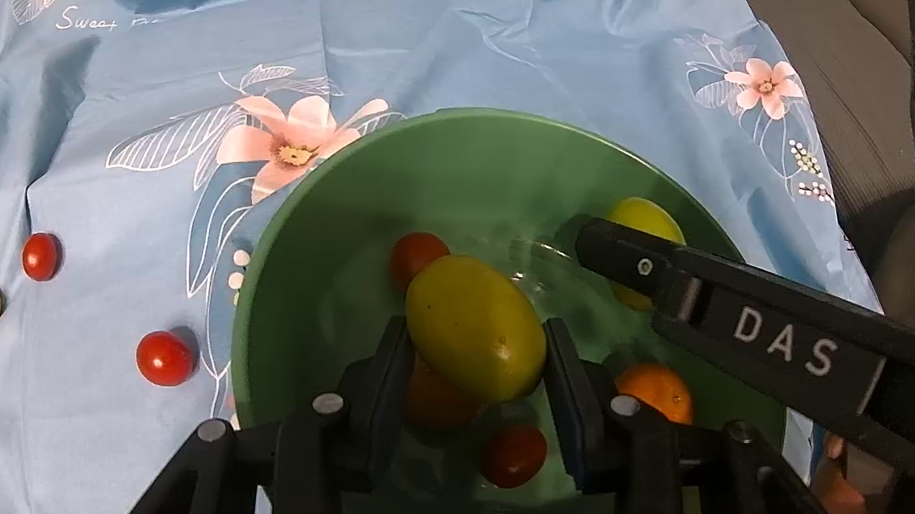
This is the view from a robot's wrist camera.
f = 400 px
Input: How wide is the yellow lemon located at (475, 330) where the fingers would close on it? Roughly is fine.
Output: Looks like 0.03 m.
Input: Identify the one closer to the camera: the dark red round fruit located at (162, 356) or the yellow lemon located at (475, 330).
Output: The yellow lemon is nearer the lens.
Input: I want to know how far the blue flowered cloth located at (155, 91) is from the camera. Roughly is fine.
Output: It's roughly 0.22 m from the lens.
